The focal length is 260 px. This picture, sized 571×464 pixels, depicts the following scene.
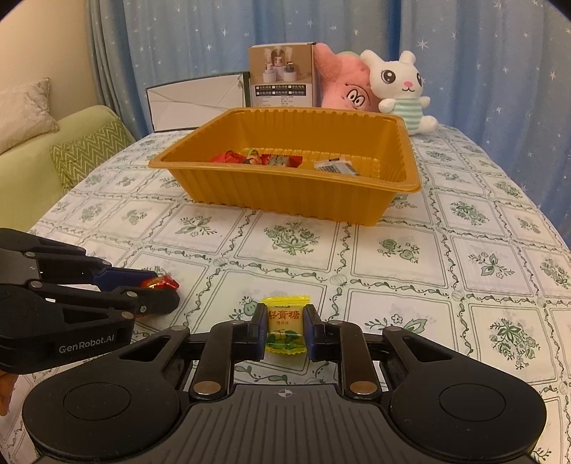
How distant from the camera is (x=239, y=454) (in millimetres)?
37

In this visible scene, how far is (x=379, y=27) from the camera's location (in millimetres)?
475

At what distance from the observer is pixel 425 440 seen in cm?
3.6

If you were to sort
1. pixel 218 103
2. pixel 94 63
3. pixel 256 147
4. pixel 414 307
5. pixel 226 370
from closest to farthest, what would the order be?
pixel 226 370 → pixel 414 307 → pixel 256 147 → pixel 218 103 → pixel 94 63

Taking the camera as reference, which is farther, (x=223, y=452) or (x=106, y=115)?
(x=106, y=115)

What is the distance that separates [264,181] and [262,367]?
0.161 metres

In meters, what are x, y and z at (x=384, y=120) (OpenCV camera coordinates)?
(0.141, -0.178, 0.328)

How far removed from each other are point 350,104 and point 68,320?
53.5cm

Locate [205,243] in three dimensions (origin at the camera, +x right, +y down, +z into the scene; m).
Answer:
(-0.076, -0.003, 0.249)

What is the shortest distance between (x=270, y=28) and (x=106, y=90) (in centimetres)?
109.6

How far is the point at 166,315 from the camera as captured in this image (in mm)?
187

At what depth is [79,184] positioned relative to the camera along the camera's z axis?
400 millimetres

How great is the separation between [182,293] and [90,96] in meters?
1.724

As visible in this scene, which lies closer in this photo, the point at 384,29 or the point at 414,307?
the point at 414,307

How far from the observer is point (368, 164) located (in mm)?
350

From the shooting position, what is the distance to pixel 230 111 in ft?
1.255

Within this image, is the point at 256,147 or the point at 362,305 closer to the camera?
the point at 362,305

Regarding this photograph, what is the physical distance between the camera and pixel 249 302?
19.5 centimetres

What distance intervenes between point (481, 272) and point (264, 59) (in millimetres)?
533

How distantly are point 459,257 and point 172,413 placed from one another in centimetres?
25.2

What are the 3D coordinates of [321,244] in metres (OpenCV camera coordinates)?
(0.033, -0.002, 0.238)

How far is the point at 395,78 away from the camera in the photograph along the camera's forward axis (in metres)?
0.397

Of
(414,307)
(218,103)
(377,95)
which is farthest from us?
(218,103)
